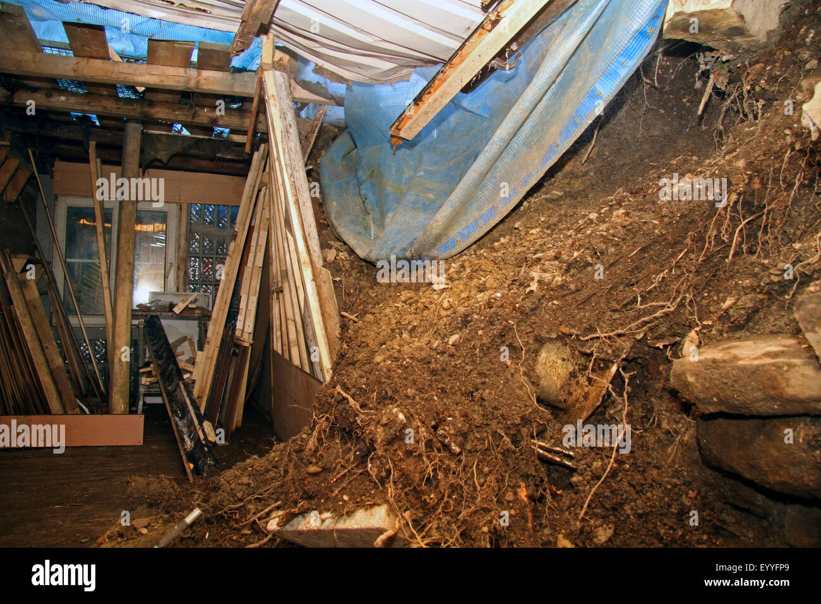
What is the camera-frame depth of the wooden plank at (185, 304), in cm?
526.6
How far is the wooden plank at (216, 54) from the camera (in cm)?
372.9
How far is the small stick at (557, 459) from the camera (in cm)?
199.8
